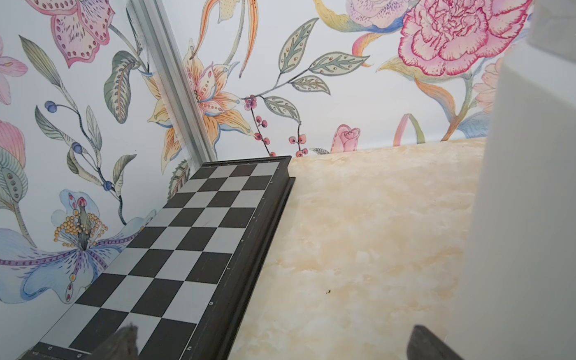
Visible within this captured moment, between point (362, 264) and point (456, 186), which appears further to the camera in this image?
point (456, 186)

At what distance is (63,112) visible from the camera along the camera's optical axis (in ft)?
1.01

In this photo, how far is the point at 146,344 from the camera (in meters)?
0.20

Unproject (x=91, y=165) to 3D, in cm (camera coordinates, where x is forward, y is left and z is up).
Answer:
(33.2, 24.5, 1.6)

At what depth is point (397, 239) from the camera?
0.29 metres

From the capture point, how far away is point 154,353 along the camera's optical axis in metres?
0.20

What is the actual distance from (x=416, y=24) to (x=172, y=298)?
17.50 inches

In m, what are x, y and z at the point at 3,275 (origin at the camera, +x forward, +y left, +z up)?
(0.238, 0.261, -0.082)

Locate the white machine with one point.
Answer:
[566,201]

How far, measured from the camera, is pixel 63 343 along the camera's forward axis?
0.707 ft

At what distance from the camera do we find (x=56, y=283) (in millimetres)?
280

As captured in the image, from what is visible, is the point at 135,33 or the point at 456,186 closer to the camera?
the point at 456,186

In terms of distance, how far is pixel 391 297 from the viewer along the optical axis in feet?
0.78

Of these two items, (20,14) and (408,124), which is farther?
(408,124)

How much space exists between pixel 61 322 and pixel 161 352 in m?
0.12

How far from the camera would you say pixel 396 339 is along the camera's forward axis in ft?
0.69

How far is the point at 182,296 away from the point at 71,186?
0.19m

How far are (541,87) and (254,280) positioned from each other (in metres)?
0.25
